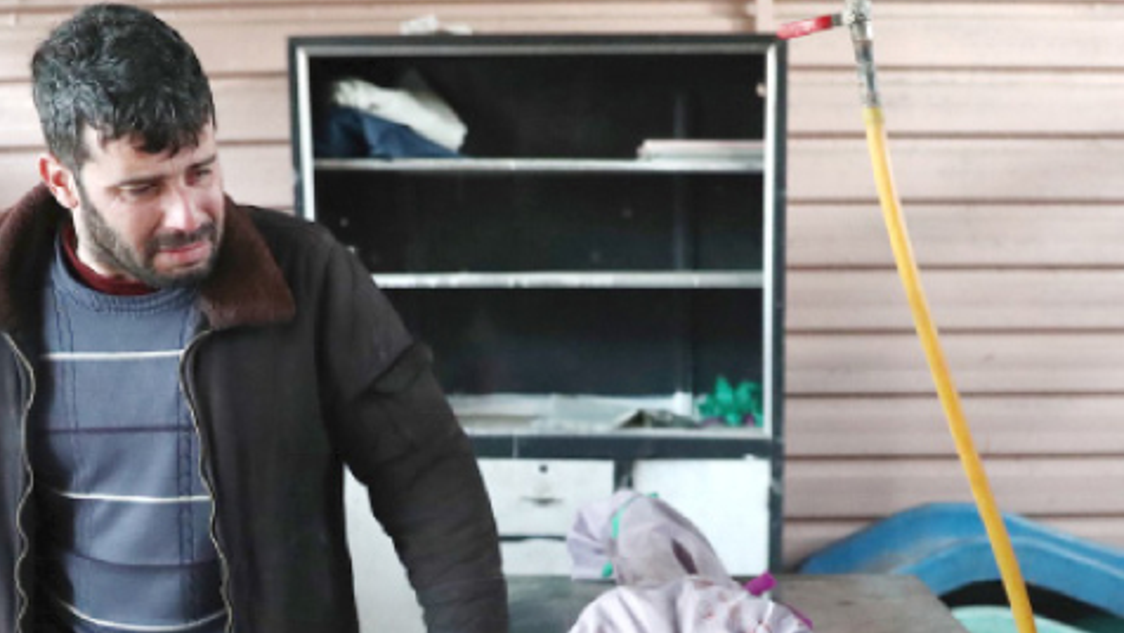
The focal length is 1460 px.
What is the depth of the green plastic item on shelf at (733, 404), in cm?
415.6
